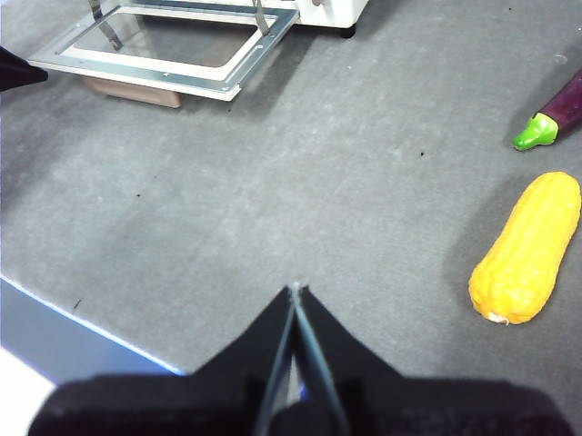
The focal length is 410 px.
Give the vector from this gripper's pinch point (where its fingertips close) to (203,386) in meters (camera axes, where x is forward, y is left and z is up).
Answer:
(-0.078, 0.013, 0.003)

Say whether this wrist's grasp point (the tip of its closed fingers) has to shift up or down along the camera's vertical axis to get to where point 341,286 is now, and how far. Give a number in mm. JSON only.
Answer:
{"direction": "down", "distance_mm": 28}

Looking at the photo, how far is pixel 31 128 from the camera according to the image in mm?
495

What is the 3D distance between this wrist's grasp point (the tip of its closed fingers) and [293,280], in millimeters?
193

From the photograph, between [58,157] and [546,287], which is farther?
[58,157]

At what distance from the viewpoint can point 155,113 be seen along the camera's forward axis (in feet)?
1.54

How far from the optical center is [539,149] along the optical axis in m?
0.35

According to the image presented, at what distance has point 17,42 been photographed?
623mm

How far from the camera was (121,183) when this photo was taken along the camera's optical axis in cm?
41.7

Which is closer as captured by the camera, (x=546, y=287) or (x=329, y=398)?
(x=329, y=398)

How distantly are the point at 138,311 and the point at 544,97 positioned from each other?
407mm

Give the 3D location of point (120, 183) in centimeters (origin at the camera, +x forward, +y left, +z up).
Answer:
(41.7, 18.0, 3.3)

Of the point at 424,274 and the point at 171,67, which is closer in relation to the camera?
the point at 424,274

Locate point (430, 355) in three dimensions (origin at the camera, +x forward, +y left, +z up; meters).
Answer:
(0.277, -0.089, -0.094)

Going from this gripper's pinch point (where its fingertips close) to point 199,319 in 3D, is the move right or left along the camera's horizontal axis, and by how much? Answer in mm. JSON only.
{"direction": "left", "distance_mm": 77}

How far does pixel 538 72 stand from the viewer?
40.1 centimetres

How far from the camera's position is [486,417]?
53 mm

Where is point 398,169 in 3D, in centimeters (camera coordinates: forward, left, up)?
(36.6, -9.0, 4.2)

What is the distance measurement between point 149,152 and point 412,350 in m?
0.32

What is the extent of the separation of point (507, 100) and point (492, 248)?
0.601ft

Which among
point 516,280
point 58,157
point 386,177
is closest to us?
point 516,280

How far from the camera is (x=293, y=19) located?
0.46 meters

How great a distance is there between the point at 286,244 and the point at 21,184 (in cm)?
31.0

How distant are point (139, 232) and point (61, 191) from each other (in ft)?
0.39

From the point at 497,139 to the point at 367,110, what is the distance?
12.4 cm

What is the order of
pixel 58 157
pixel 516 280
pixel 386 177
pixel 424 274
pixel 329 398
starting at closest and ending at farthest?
pixel 329 398, pixel 516 280, pixel 424 274, pixel 386 177, pixel 58 157

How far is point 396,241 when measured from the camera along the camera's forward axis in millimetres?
328
